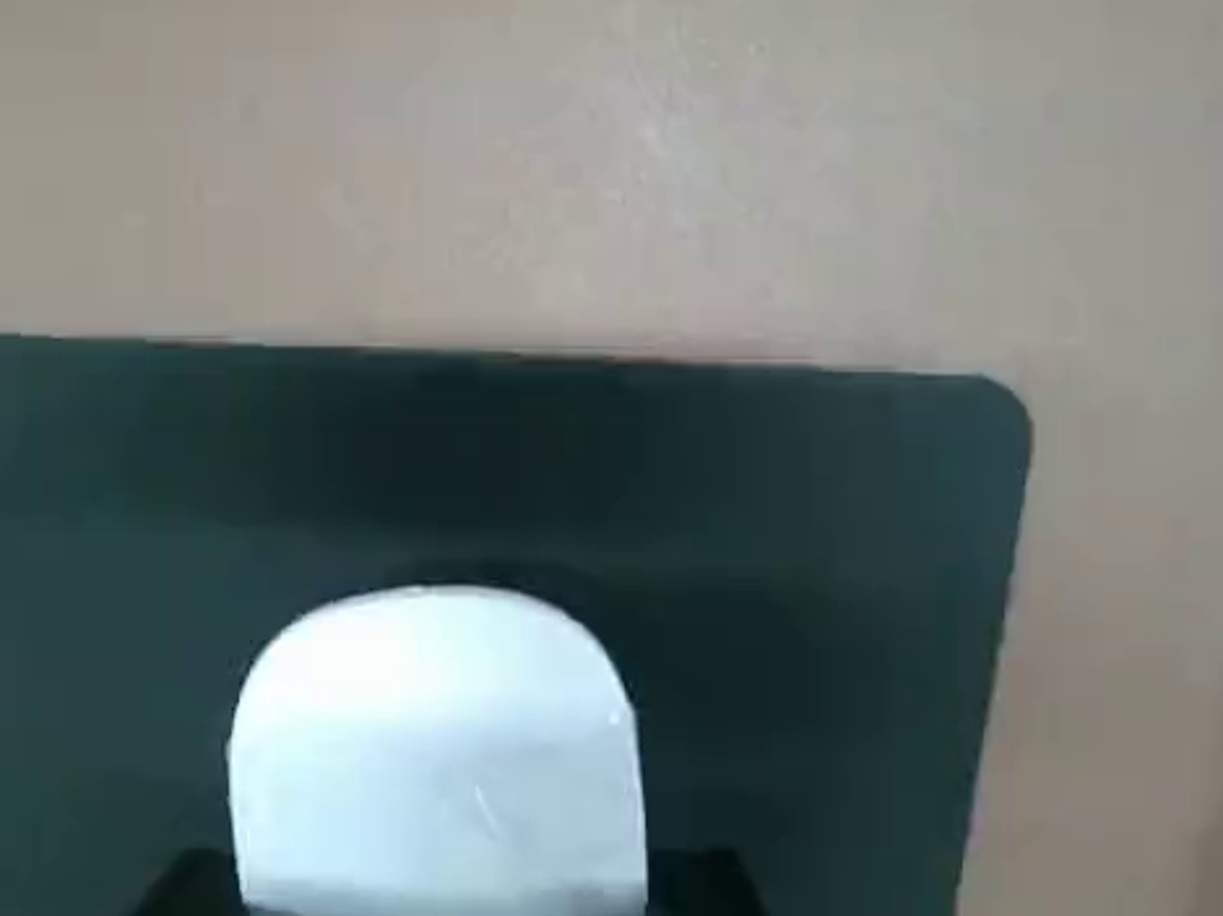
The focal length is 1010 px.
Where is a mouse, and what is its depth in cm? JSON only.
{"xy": [435, 763], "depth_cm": 12.9}
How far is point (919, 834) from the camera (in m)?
0.186
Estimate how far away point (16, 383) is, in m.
0.177
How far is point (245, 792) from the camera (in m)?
0.131
